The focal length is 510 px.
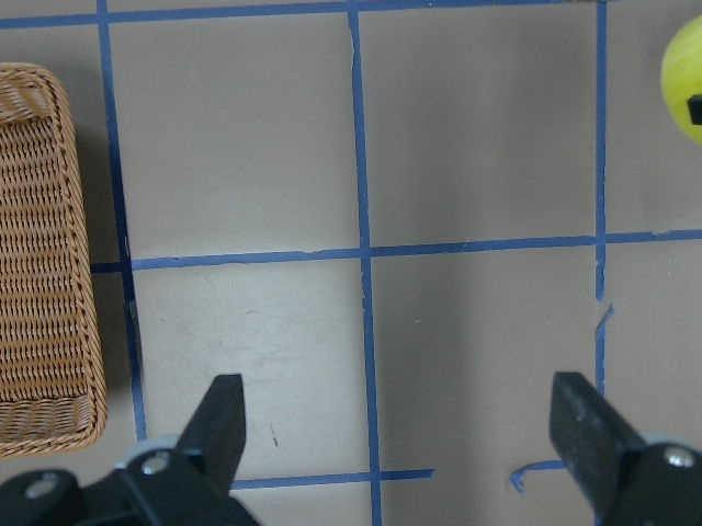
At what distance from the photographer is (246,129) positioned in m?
0.50

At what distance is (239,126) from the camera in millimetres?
499

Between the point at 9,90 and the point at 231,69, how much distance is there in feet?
0.63

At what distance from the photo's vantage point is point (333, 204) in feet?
1.67

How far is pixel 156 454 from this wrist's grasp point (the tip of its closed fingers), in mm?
77

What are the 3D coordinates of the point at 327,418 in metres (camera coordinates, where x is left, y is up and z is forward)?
(0.034, -0.163, 0.534)

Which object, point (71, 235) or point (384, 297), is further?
point (384, 297)

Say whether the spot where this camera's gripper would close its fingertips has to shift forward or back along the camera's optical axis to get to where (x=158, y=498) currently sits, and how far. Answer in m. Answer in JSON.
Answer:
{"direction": "back", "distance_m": 0.071}

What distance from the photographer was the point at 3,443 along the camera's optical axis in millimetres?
469

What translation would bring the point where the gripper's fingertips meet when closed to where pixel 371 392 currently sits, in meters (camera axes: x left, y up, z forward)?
(0.000, -0.098, 0.373)

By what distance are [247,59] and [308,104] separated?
0.236 feet

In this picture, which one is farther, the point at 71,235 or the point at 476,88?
the point at 476,88

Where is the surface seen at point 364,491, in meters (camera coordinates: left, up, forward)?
(-0.005, -0.245, 0.544)

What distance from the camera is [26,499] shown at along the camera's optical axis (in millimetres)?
89

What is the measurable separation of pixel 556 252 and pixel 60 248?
0.49m

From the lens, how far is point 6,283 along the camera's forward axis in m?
0.50

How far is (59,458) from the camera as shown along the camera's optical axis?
1.748ft

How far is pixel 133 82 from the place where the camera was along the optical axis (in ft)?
1.61

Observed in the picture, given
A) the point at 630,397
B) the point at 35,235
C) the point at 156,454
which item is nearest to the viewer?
the point at 156,454

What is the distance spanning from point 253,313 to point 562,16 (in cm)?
42.0

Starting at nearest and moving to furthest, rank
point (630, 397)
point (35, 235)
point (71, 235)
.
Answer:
point (71, 235) → point (35, 235) → point (630, 397)

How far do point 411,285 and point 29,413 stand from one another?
40.1 centimetres

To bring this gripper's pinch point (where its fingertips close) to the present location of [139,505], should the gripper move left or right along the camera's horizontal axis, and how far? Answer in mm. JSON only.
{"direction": "left", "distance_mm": 49}

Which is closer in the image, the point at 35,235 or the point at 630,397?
the point at 35,235

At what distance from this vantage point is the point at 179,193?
1.656 ft

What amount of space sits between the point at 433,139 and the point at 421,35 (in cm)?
9.9

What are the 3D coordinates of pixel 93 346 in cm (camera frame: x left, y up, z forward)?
(23.9, -7.7, 46.1)
